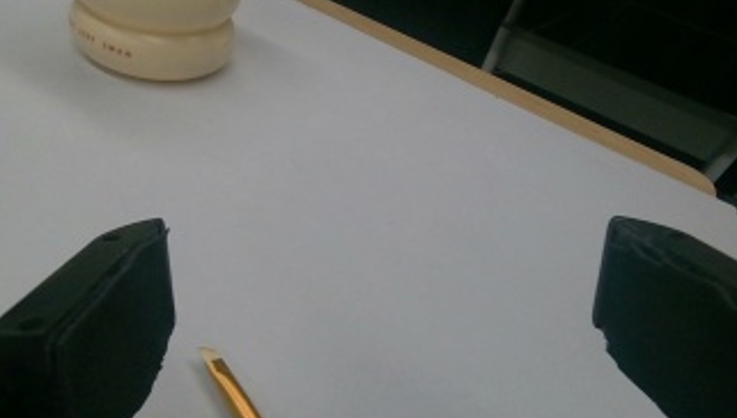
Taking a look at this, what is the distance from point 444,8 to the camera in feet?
5.56

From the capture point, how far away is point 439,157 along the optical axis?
1.087 feet

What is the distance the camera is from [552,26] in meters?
1.63

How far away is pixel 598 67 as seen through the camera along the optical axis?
5.382 ft

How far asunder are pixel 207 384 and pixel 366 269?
0.297 feet

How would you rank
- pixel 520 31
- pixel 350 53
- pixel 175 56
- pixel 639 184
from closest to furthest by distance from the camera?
pixel 175 56
pixel 639 184
pixel 350 53
pixel 520 31

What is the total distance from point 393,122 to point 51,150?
0.21m

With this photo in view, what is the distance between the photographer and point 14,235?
193 millimetres

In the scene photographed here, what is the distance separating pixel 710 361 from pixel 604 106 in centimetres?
181.8

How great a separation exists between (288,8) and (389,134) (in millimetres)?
211

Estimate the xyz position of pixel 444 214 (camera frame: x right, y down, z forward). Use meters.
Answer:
(0.042, 0.003, 0.284)

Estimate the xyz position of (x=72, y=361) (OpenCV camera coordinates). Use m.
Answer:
(-0.036, 0.019, 0.058)

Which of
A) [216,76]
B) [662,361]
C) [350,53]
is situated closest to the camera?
[662,361]

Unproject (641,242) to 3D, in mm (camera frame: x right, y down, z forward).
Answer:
(44, 5, 84)

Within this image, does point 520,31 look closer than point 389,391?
No

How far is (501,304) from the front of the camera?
0.794 feet

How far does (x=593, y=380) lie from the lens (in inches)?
8.70

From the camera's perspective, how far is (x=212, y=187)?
0.812 ft

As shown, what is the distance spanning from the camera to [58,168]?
227mm

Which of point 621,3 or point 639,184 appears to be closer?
point 639,184

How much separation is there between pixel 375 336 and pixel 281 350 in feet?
0.13

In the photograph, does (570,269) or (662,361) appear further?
(570,269)

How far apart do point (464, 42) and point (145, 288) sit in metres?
1.79
